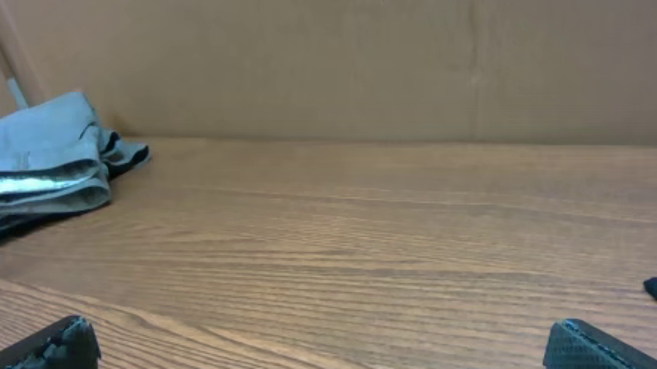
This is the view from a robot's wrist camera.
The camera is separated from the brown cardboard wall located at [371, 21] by 583 mm.
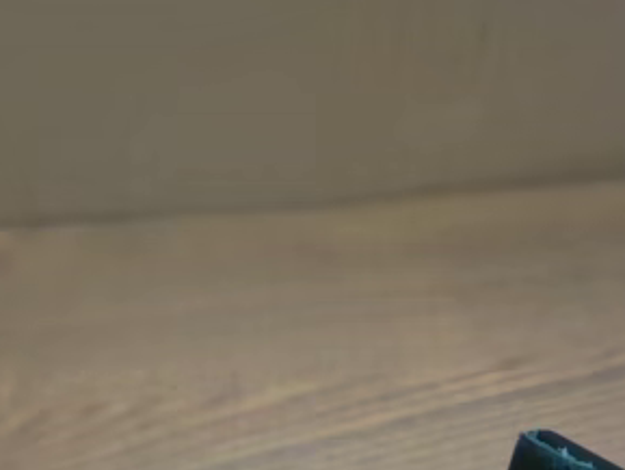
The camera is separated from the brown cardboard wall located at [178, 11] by 548 mm.
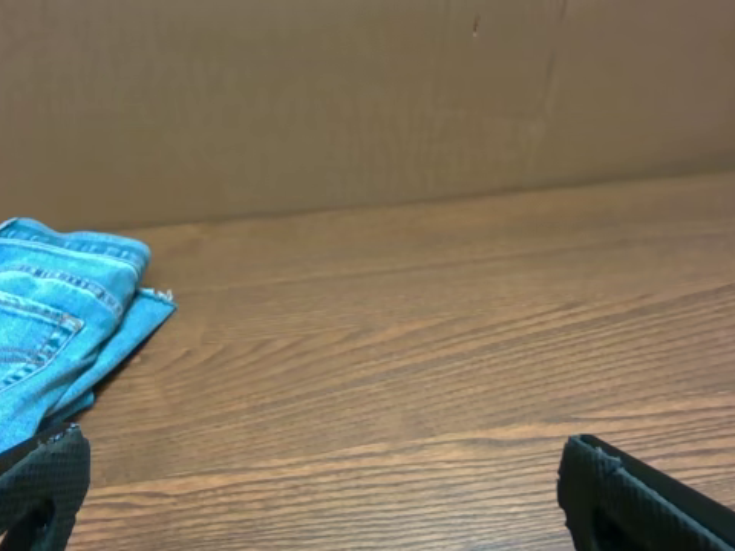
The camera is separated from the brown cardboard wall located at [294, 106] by 545 mm.
